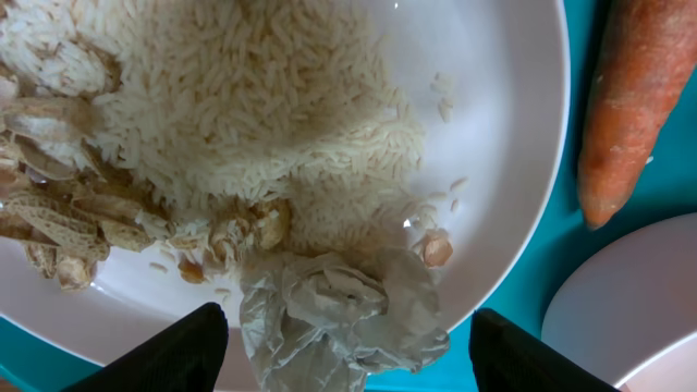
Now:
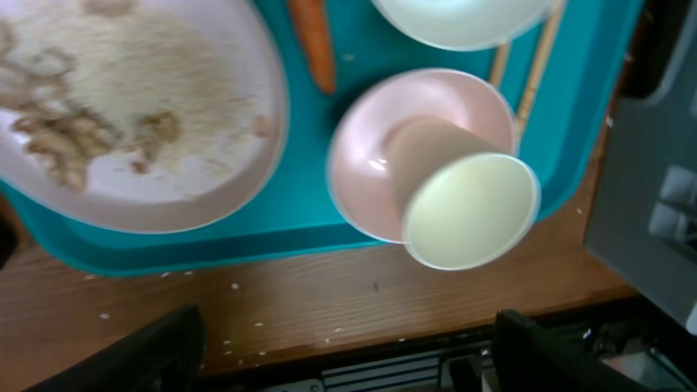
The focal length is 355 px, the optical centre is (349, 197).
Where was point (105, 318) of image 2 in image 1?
out of view
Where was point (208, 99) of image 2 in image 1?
[361, 188]
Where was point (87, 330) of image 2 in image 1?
out of view
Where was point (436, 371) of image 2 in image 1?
out of view
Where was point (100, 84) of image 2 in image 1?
[167, 129]
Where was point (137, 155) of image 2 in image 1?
[196, 253]
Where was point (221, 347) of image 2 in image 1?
out of view
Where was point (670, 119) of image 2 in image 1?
out of view
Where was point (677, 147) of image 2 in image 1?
out of view
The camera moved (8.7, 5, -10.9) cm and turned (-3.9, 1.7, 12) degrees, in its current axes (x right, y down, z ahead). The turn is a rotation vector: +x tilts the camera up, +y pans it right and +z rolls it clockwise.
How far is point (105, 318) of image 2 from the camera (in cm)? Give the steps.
In image 1: out of view, so can't triangulate
Depth ≈ 31.5 cm
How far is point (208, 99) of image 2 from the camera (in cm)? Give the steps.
In image 1: (361, 188)
Lens distortion: small
Corrected for the turn = (361, 188) rotated by (3.9, -1.7, -12) degrees = (346, 163)
Disparity in x = 346 − 208 = 138 px
Pixels from centre = 346 − 349 = -3 px
Depth = (focal length × move right − pixels from centre × move ahead) / disparity = (355 × 8.7 − (-3) × (-10.9)) / 138 = (3088.5 − 32.7) / 138 = 3055.8 / 138 = 22.1 cm
